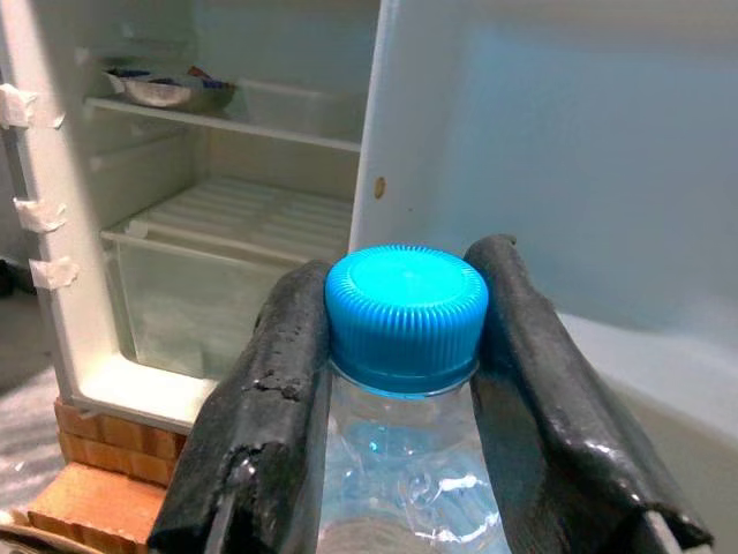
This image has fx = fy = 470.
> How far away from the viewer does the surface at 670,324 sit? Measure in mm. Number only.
283
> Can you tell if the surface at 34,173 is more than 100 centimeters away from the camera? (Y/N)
N
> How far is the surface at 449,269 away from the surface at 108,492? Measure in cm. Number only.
88.1
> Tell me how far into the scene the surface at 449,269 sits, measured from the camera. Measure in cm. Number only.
8.5
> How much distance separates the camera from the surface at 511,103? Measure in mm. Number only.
305
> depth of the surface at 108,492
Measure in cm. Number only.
75.8
